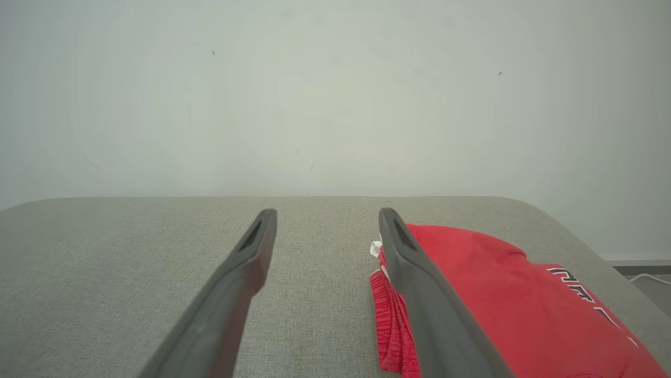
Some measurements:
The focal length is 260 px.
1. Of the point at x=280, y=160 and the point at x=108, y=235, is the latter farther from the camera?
no
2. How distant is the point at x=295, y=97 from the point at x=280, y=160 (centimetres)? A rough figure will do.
14
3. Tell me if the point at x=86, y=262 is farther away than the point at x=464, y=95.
no
